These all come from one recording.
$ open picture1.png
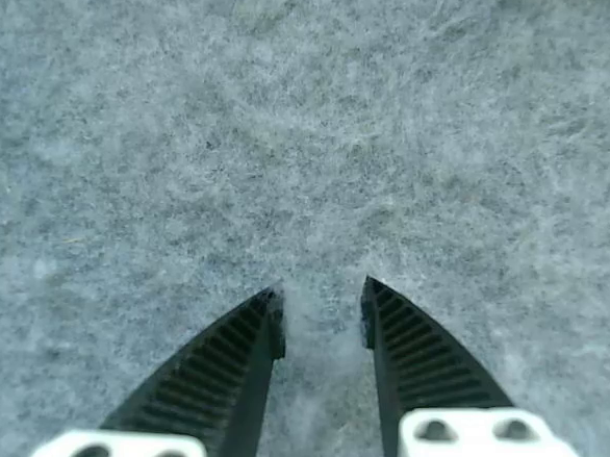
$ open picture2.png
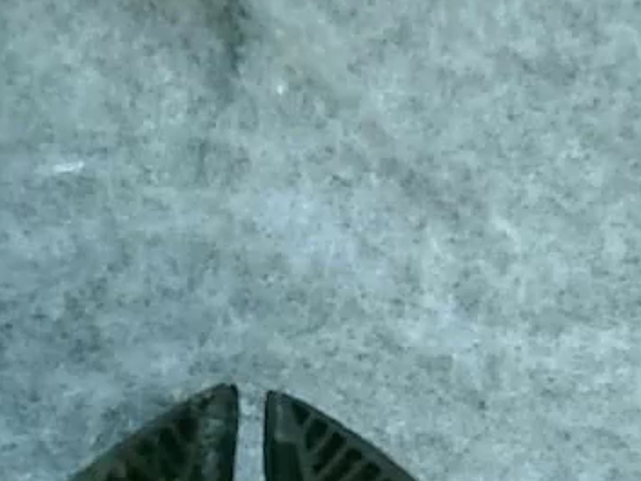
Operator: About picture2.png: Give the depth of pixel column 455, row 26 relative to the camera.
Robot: 14.5 cm
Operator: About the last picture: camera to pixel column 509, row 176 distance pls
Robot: 14.2 cm
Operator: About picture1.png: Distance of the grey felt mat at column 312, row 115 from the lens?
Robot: 13.4 cm
